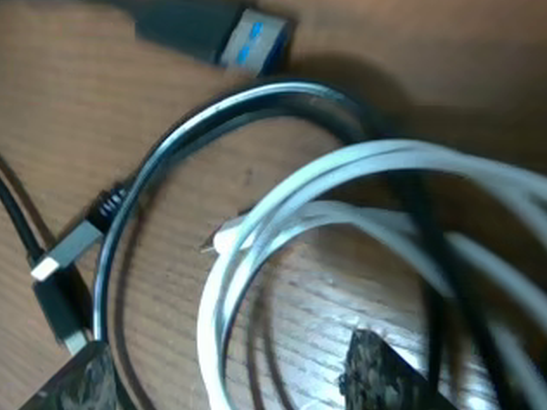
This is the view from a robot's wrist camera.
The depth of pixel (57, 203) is 173 millimeters.
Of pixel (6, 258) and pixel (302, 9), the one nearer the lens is pixel (302, 9).
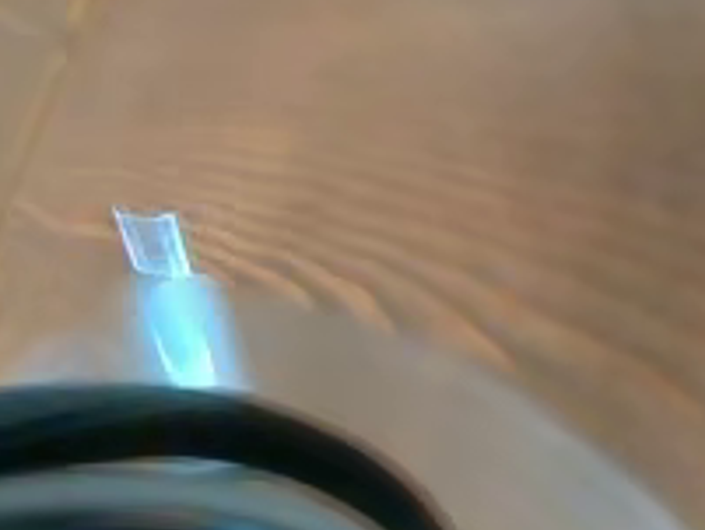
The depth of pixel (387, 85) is 519 millimeters.
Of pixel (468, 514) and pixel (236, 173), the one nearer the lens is pixel (468, 514).
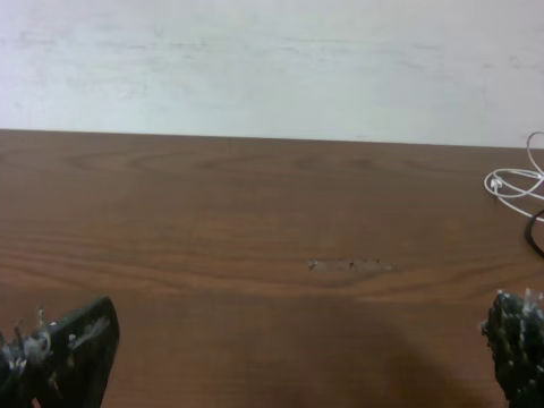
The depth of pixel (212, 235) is 399 millimeters.
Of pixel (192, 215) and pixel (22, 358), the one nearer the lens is pixel (22, 358).
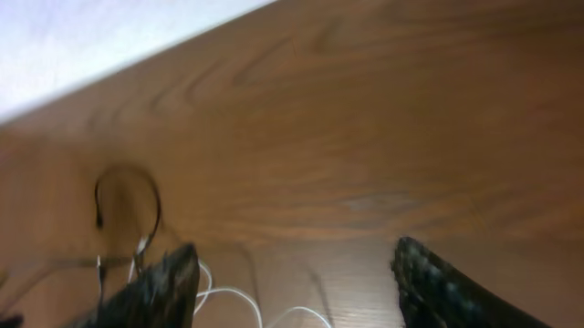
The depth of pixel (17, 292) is 700 millimeters.
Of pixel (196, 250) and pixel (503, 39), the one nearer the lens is pixel (503, 39).
